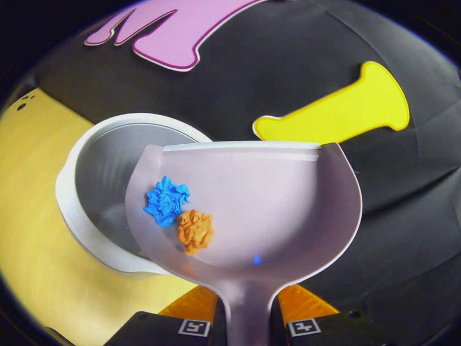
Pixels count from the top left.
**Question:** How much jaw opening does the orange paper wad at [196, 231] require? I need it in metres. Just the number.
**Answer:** 0.032

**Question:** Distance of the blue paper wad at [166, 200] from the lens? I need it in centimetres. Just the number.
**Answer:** 15.4

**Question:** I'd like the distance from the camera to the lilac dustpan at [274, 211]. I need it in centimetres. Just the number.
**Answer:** 16.3

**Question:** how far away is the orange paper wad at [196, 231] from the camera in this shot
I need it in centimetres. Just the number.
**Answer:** 14.6

